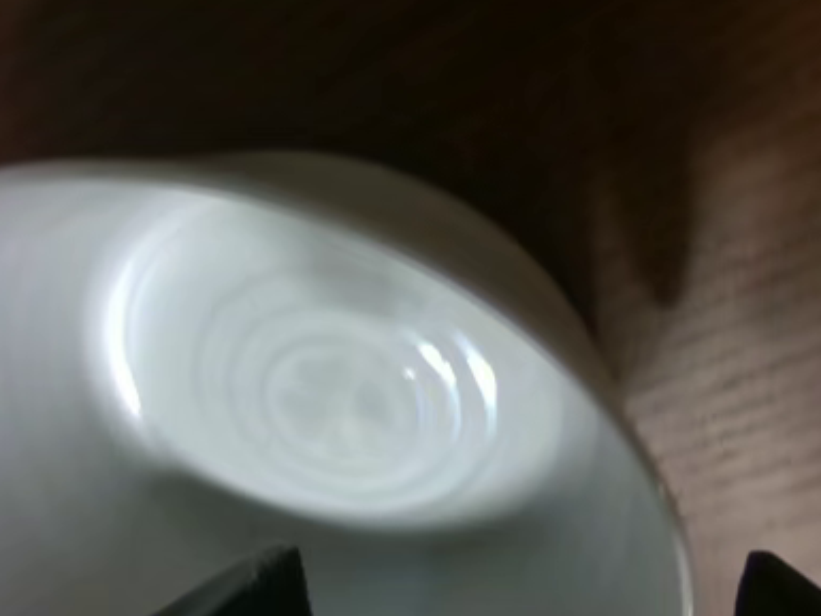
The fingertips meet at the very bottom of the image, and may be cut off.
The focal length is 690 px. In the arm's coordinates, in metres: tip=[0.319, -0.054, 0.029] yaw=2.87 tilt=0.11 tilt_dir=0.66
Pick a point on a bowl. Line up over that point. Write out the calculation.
Bowl: at (306, 376)
Going straight down, the gripper lands at: (527, 427)
Gap right in the picture ~ -0.042 m
Gap up in the picture ~ 0.009 m
Picture right, in the arm's axes = (cos(yaw), sin(yaw)) = (cos(2.87), sin(2.87)) = (-0.963, 0.268)
Picture up, in the arm's axes = (-sin(yaw), cos(yaw)) = (-0.268, -0.963)
Move = gap right * picture right + gap up * picture up = -0.042 * (-0.963, 0.268) + 0.009 * (-0.268, -0.963) = (0.038, -0.020) m
Goal = tip + move = (0.319, -0.054) + (0.038, -0.020) = (0.357, -0.074) m
Length of the move = sqrt(0.038**2 + (-0.020)**2) = 0.043 m
Already lined up (within 0.02 m)? 0.043 >= 0.02, so no
